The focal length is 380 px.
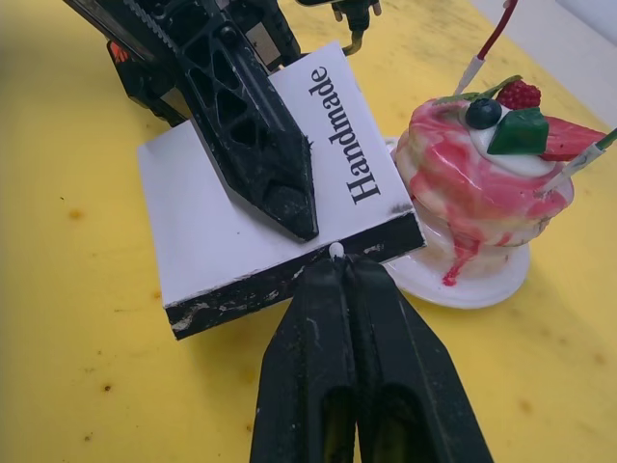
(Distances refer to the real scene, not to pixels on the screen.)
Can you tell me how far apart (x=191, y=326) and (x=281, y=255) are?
0.037 m

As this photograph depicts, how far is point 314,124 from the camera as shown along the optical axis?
0.395ft

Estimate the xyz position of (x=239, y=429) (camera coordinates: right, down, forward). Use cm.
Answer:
(-2.6, 7.6, 14.0)

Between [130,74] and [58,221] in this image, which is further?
[58,221]

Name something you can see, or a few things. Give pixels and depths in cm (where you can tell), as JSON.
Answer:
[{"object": "flat white rectangular matchbox", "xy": [236, 227], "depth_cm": 11.9}, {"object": "red thin candle", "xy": [487, 43]}, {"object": "green thin candle", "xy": [593, 155], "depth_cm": 13.9}, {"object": "small round pink layered cake", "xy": [482, 188], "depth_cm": 15.6}]

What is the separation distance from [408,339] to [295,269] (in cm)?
5.3

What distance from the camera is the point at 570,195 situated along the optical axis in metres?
0.165

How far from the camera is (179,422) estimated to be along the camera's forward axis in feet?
0.450

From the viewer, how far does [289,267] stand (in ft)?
0.371

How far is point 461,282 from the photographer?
7.41 inches

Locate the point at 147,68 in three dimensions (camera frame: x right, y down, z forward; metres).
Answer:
(-0.056, -0.056, 0.129)

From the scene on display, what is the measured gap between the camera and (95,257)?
16.5 centimetres

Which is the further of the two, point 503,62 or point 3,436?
point 503,62

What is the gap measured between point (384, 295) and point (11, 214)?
0.178m

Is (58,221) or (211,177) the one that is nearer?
(211,177)

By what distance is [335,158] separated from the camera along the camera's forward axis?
11.6cm

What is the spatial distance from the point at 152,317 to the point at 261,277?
0.230ft

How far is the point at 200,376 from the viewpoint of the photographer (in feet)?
0.484
